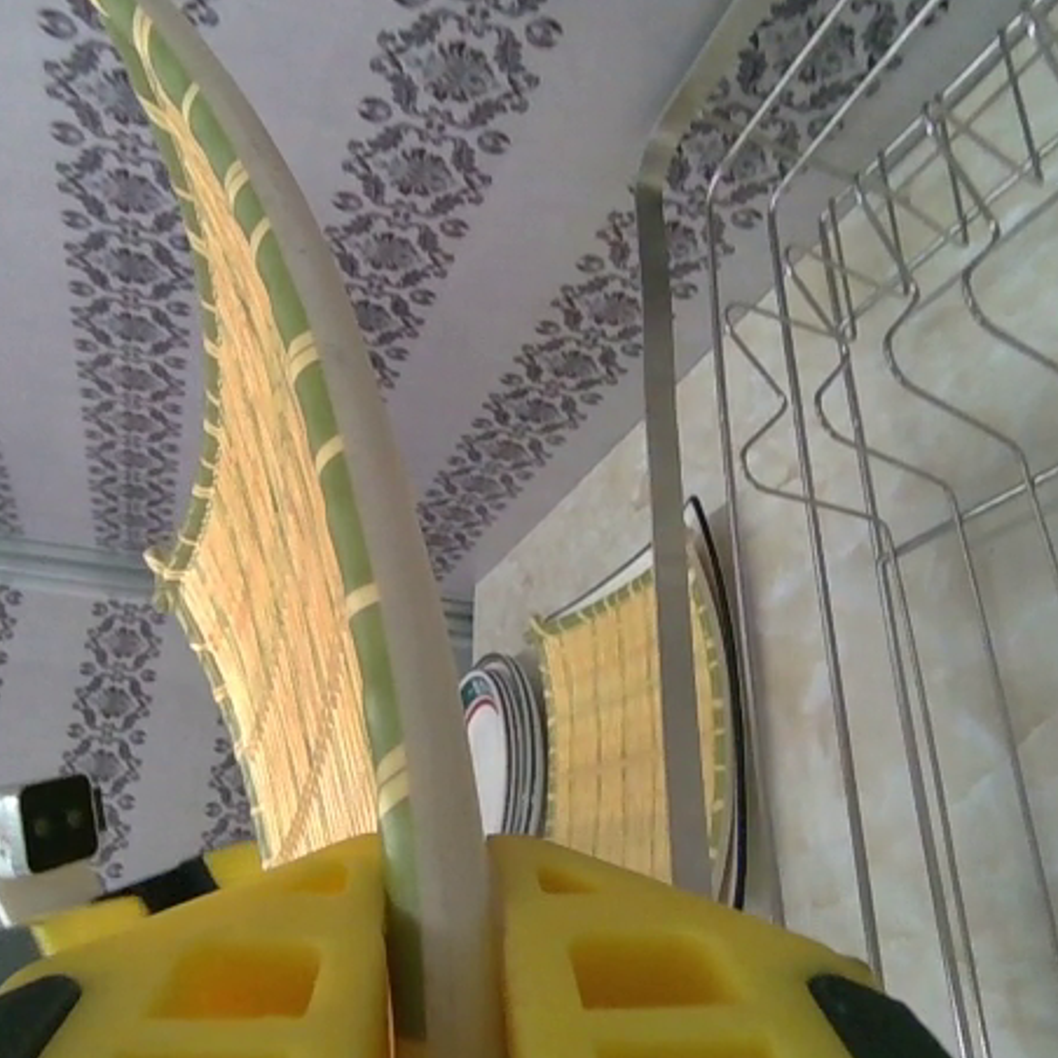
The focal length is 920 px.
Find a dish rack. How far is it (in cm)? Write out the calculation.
Pixel: (949, 392)
Opposite edges: (945, 92), (945, 1012)
Size in pixels = 1012 - 92 = 920 px
Actual size: about 35.4 cm
Depth = focal length * actual size / size in pixels = 920 * 35.4 / 920 = 35.4 cm
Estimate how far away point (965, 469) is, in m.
0.348
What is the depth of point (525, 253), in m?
0.488
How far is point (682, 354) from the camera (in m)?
0.554
